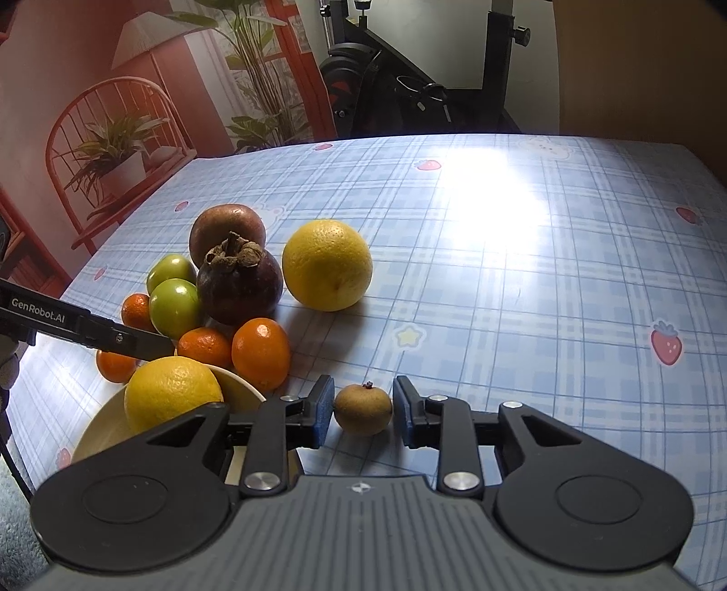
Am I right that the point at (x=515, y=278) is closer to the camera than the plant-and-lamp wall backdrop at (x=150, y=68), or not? Yep.
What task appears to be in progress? Picking up a piece of fruit
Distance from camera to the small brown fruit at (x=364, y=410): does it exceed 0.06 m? Yep.
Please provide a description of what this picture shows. A black gripper is positioned around a small brown fruit on a checked tablecloth, with a plate and various other fruits to the left and an exercise bike in the background.
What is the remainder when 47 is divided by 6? Five
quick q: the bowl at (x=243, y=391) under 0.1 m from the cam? Nope.
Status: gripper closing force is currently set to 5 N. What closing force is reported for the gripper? 5 N
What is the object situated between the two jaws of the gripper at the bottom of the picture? A small, round brown fruit
